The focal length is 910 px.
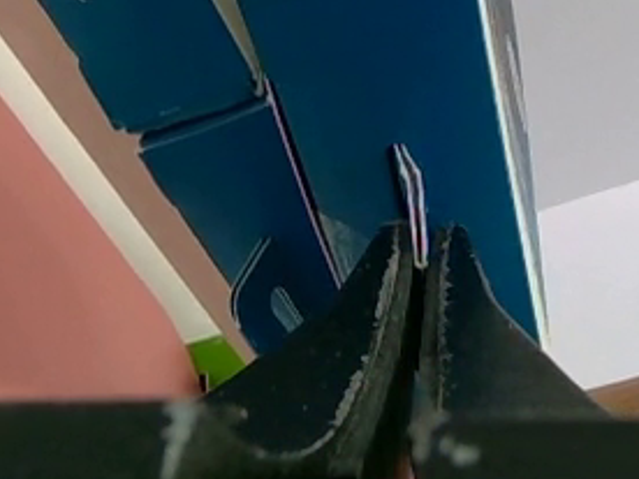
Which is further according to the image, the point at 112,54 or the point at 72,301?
the point at 72,301

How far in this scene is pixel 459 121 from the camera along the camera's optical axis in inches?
5.49

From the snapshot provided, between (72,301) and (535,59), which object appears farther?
(535,59)

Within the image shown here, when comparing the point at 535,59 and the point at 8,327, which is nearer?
the point at 8,327

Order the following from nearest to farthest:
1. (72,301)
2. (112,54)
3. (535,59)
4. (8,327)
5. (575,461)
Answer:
(575,461), (112,54), (8,327), (72,301), (535,59)

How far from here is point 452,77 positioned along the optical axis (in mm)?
134

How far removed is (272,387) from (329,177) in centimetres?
6.9

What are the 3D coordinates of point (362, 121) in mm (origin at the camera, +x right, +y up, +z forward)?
(7, 18, 141)

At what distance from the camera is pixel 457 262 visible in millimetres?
120

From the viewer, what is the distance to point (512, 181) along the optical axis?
148 mm

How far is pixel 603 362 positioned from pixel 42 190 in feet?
1.759

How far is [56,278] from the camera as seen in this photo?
1.409 ft

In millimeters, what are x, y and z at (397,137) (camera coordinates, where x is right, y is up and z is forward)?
(12, 16, 143)

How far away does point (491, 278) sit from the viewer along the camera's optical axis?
16.0 cm

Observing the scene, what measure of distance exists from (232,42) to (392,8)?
6.0 cm

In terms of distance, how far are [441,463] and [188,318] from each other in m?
0.493

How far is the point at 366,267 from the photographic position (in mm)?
122

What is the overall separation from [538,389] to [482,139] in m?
0.067

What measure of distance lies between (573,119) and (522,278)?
64.4 centimetres

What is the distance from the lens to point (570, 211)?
0.869 metres

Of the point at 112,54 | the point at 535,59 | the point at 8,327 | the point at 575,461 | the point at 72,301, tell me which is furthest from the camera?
the point at 535,59

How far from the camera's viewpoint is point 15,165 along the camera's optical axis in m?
0.423

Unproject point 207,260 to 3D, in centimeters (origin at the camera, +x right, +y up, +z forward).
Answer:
(-2.5, -0.4, 21.9)
